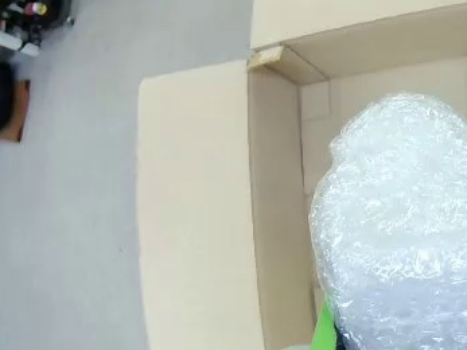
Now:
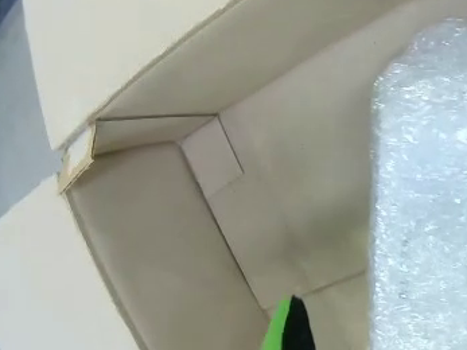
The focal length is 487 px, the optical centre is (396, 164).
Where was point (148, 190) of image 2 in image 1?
[278, 98]
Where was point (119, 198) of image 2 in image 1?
[266, 91]
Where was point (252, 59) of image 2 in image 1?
[366, 54]
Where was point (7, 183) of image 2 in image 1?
[63, 97]
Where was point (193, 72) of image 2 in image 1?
[340, 45]
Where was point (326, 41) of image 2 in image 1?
[403, 62]
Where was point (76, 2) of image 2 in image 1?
out of view
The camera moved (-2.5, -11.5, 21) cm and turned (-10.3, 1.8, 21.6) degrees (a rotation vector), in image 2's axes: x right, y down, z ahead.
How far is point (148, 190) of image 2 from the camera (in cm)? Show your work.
Match in image 1: (278, 98)
Lens distortion: too large to triangulate
Depth ≈ 25.7 cm
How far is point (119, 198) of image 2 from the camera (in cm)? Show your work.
Match in image 1: (266, 91)
Lens distortion: too large to triangulate
Depth ≈ 23.2 cm
